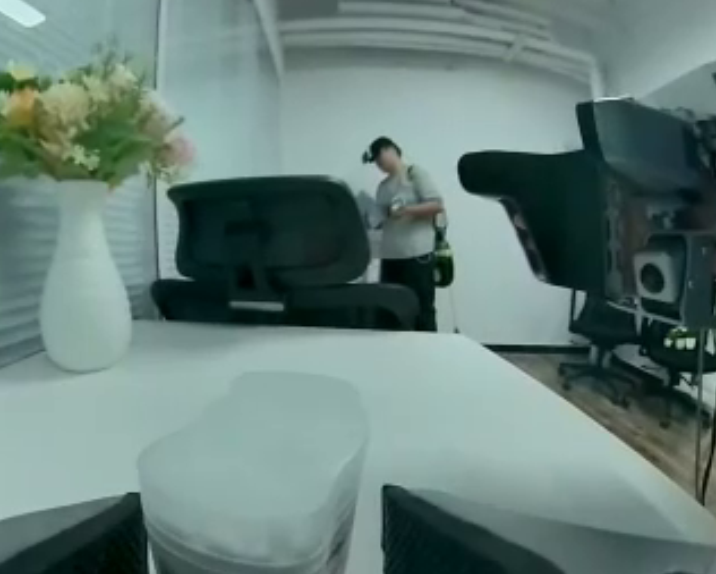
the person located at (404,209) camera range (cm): 205.9
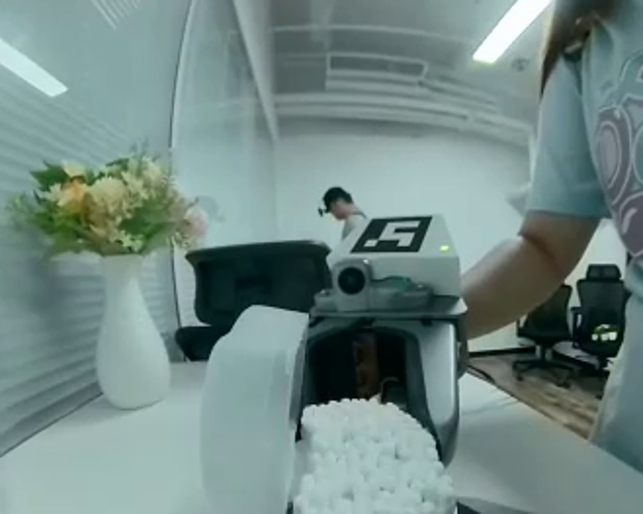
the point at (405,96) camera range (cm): 274.3
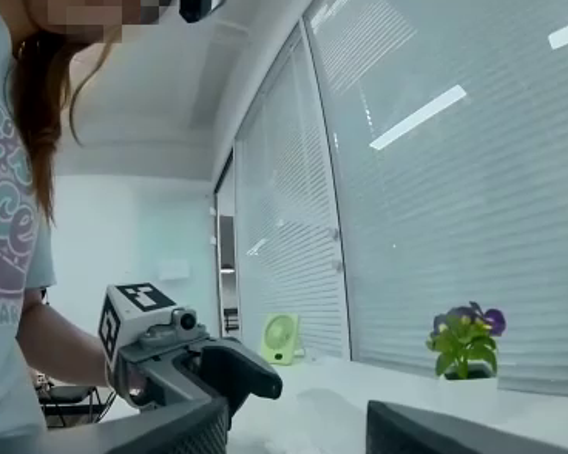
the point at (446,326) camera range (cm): 24.5
